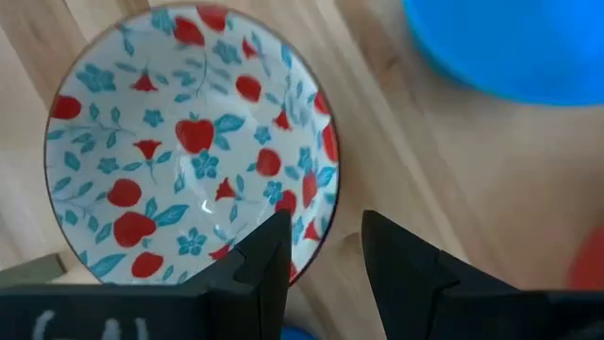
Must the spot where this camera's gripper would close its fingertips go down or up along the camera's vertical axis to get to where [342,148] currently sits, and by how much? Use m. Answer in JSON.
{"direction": "up", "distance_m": 0.032}

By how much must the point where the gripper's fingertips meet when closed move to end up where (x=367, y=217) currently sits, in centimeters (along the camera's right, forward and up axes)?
(1.1, -0.8, 0.4)

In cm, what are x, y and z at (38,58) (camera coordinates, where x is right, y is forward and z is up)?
(-16.6, 18.9, 7.1)

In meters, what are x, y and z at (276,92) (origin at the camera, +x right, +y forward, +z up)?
(-0.014, 0.149, 0.039)

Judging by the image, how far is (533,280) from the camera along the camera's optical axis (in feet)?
0.524

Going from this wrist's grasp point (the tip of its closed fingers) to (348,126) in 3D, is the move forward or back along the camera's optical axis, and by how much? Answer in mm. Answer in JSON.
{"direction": "forward", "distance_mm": 57}

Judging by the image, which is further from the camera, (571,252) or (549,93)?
(571,252)

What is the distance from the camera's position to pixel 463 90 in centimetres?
15.8

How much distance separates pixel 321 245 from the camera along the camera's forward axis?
0.401ft

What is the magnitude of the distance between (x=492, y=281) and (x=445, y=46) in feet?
0.425

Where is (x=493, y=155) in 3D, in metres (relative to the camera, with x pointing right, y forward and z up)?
(0.099, 0.159, 0.009)

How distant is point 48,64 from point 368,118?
199 mm

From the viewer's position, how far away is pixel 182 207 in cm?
16.6

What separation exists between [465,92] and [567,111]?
0.051 meters

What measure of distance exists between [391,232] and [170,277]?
0.379 feet

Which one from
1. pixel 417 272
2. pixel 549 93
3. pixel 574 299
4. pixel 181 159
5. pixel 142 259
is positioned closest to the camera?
pixel 574 299

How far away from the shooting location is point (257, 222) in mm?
169

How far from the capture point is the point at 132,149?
0.512 feet

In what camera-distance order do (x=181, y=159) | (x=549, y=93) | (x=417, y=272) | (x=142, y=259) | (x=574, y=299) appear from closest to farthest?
(x=574, y=299)
(x=417, y=272)
(x=549, y=93)
(x=142, y=259)
(x=181, y=159)

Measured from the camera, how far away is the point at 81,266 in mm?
194

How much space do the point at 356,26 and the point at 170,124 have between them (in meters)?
0.112

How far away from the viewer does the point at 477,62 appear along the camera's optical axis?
0.495 feet

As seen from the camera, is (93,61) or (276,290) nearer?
(276,290)

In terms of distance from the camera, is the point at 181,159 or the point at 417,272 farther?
the point at 181,159

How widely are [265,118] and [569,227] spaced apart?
0.167 metres

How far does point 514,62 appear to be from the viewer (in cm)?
14.8

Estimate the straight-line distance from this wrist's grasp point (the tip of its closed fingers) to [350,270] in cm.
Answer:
7.4
